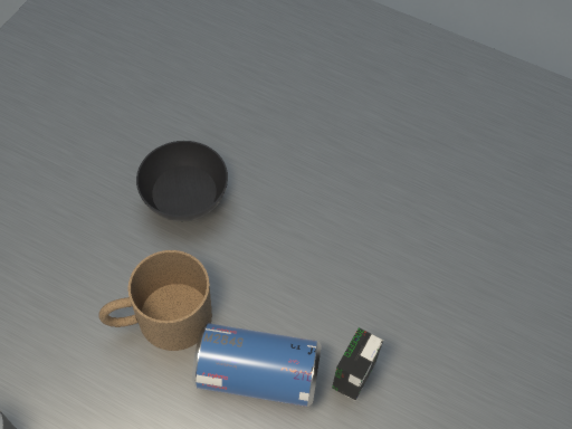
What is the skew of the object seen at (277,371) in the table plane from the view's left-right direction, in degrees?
Approx. 9 degrees
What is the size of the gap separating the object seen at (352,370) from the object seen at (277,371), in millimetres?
Approx. 18 mm
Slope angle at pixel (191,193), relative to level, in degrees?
Approx. 0 degrees
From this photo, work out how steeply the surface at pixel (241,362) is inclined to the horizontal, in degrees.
Approx. 21 degrees
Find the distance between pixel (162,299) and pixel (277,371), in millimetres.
Approx. 172 mm
